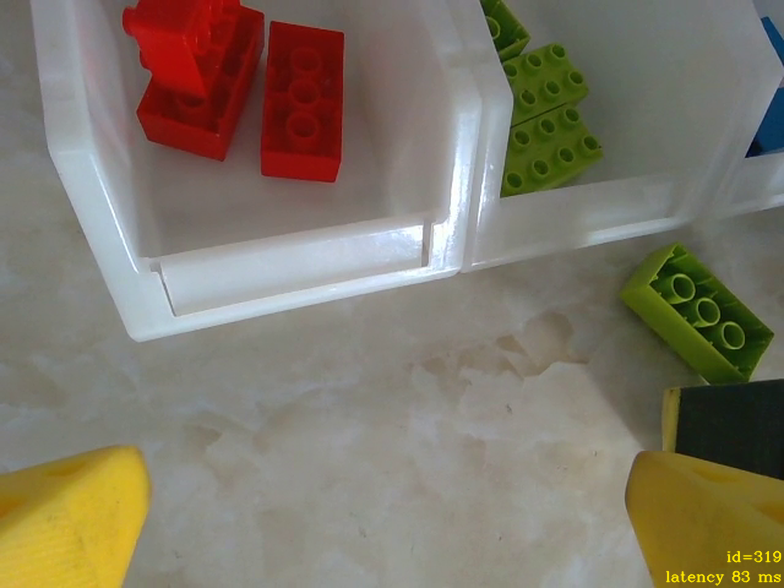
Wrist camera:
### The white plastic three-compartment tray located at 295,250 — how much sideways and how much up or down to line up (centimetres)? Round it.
3 to the left, 2 up

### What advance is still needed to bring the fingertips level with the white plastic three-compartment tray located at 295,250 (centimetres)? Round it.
8

